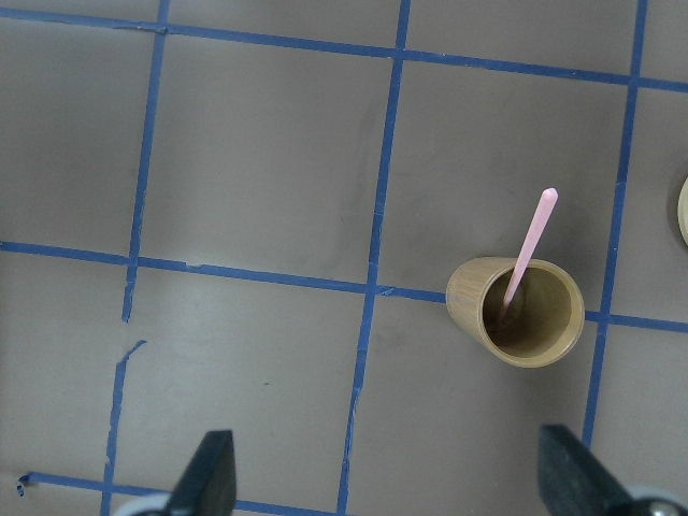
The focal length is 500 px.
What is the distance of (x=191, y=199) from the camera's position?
20.06 inches

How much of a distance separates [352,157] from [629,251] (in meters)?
0.297

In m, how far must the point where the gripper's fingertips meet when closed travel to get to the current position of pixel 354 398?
0.363

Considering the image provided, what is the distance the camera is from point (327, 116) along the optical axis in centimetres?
50.5

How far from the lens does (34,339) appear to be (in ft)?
1.694

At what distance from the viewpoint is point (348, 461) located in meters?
0.514

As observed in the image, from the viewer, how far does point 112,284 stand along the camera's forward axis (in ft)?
1.684

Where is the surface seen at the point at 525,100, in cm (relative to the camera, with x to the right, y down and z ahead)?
(17.6, -15.6, 50.2)

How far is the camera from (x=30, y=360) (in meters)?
0.517

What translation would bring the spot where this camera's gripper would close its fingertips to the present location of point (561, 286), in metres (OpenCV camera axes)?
(0.155, -0.035, 0.229)

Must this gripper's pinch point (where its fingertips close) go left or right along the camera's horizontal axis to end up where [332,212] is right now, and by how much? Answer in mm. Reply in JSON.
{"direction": "left", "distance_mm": 29}

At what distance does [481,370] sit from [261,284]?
0.241 m

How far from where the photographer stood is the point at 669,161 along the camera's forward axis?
19.70 inches

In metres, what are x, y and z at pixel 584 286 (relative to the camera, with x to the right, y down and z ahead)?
(0.238, 0.032, 0.505)

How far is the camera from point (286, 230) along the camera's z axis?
1.669ft

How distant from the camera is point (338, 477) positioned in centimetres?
51.4

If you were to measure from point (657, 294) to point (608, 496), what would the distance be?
1.542 ft

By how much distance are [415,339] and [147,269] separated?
0.285 m

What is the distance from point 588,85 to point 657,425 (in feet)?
1.162

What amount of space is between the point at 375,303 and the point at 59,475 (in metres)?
0.379

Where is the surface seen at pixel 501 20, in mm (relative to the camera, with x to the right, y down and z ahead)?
(152, -236, 500)

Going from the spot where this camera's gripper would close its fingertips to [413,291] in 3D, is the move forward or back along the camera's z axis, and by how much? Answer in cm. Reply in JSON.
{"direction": "forward", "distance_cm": 34.9}
